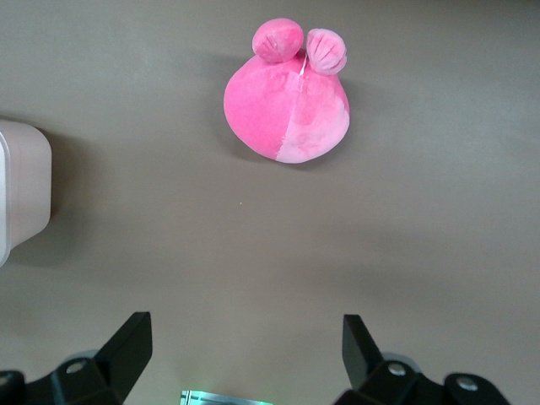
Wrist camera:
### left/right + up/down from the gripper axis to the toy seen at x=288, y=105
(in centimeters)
Right: 3.4 centimeters, up: 15.4 centimeters.

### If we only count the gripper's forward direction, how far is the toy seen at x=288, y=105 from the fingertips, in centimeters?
~27.1 centimeters.

